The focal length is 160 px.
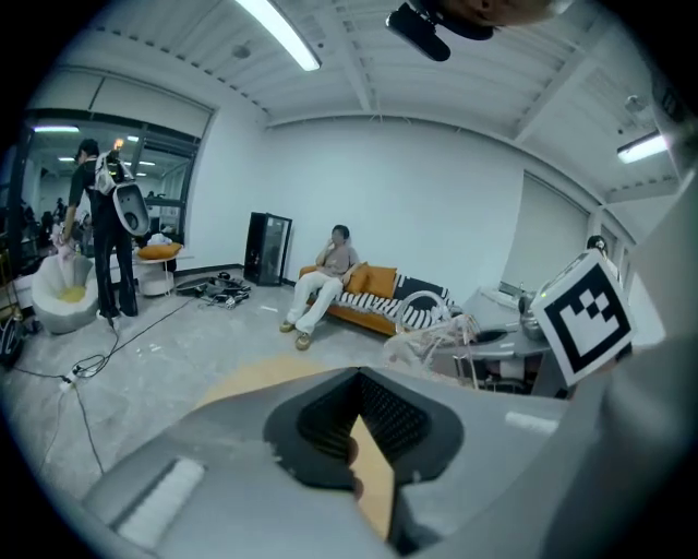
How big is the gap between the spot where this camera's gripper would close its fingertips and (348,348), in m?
1.39

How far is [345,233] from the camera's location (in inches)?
77.06

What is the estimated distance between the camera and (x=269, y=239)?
6.945 feet

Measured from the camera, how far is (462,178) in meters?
1.51

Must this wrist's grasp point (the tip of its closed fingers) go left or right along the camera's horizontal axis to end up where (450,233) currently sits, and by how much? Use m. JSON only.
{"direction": "right", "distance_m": 1.114}

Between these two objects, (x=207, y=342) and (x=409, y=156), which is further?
(x=409, y=156)

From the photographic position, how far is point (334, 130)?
1.82 metres

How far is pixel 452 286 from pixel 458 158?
153.3 cm

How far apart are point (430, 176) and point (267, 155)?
2.56m

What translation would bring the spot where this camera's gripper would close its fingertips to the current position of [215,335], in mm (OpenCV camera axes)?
(-1121, 383, 965)

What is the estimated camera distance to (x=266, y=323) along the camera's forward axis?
1.45m

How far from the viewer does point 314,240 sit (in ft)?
7.24

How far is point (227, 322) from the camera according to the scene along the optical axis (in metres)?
1.28

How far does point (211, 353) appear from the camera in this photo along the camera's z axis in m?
0.91

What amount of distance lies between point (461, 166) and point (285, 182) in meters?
2.41

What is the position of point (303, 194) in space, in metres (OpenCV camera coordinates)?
(-0.696, -1.240, 2.134)

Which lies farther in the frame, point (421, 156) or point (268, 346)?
point (421, 156)

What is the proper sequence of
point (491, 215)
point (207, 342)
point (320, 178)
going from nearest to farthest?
point (207, 342), point (491, 215), point (320, 178)

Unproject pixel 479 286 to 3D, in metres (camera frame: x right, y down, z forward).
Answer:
(1.491, 0.054, 1.665)

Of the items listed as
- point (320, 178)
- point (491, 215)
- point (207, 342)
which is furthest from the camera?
point (320, 178)

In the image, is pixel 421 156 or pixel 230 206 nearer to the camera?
pixel 421 156

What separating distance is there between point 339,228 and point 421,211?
98.3 centimetres

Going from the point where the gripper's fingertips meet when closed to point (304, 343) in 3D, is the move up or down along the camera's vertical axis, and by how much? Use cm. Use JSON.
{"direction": "down", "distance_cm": 44.1}

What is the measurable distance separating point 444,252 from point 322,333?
1.60 m

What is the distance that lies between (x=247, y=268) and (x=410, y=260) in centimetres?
235.4

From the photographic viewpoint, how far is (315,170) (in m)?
2.02

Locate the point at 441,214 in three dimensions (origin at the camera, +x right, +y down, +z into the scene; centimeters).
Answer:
(101.0, -77.2, 167.6)
